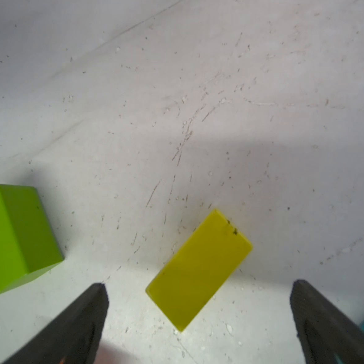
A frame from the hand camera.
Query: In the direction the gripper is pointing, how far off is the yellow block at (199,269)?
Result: About 2.0 cm.
